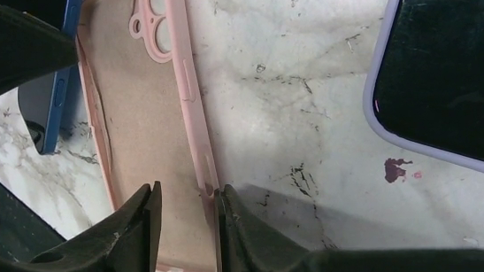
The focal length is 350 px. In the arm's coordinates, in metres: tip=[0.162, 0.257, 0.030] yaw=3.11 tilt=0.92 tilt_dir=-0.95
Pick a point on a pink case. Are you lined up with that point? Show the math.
Pink case: pixel (141, 88)
Where the gripper would land if it went straight down: (203, 188)
Error right in the image ≈ -0.042 m
Error up in the image ≈ 0.044 m
Image right, in the arm's axes = (cos(yaw), sin(yaw)) = (cos(3.11), sin(3.11)) = (-1.000, 0.032)
Image up, in the arm's axes = (-sin(yaw), cos(yaw)) = (-0.032, -1.000)
Move = error right × image right + error up × image up = -0.042 × (-1.000, 0.032) + 0.044 × (-0.032, -1.000) = (0.041, -0.045) m
Goal = tip + move = (0.162, 0.257) + (0.041, -0.045) = (0.203, 0.212) m
Distance to move = √(0.041² + (-0.045)²) = 0.061 m
Lined up (within 0.02 m)? 0.061 ≥ 0.02, so no
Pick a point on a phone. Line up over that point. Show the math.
Phone: pixel (424, 92)
Where the gripper would land if it went straight down: (203, 188)
Error right in the image ≈ 0.083 m
Error up in the image ≈ 0.043 m
Image right, in the arm's axes = (cos(yaw), sin(yaw)) = (cos(3.11), sin(3.11)) = (-1.000, 0.032)
Image up, in the arm's axes = (-sin(yaw), cos(yaw)) = (-0.032, -1.000)
Move = error right × image right + error up × image up = 0.083 × (-1.000, 0.032) + 0.043 × (-0.032, -1.000) = (-0.084, -0.040) m
Goal = tip + move = (0.162, 0.257) + (-0.084, -0.040) = (0.078, 0.217) m
Distance to move = √((-0.084)² + (-0.040)²) = 0.093 m
Lined up already (within 0.02 m)? 0.093 ≥ 0.02, so no
